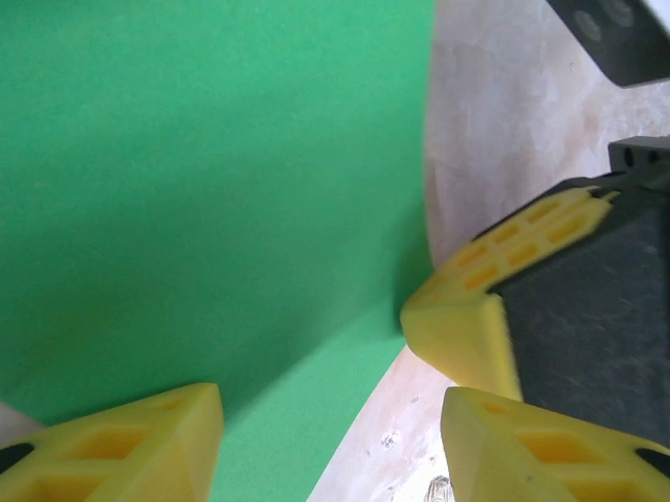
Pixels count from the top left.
depth from camera for the green paper near x=209, y=157 -> 0.090m.
depth from camera for point x=90, y=367 -> 0.079m.
depth from camera for point x=385, y=403 -> 0.135m.
depth from camera for point x=218, y=427 -> 0.092m.
